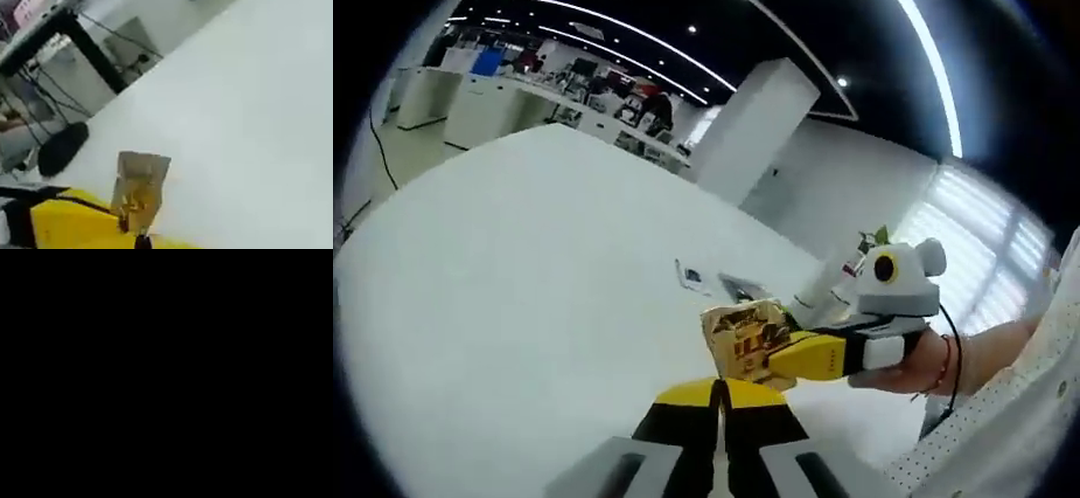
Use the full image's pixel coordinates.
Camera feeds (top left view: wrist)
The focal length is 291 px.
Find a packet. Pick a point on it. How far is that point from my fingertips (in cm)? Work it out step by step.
Where the fingertips would meet: at (167, 229), depth ~ 12.8 cm
Packet: at (140, 188), depth ~ 15.1 cm
Forward = object depth - fingertip depth = 15.1 - 12.8 = 2.3 cm
Right of the fingertips ~ -1.3 cm
Down from the fingertips ~ -1.4 cm
Straight-line distance = sqrt(forward**2 + right**2 + down**2) = sqrt(2.3**2 + (-1.3)**2 + (-1.4)**2) = 3.0 cm
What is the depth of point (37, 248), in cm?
14.7
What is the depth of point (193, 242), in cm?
18.1
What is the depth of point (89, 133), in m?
0.435
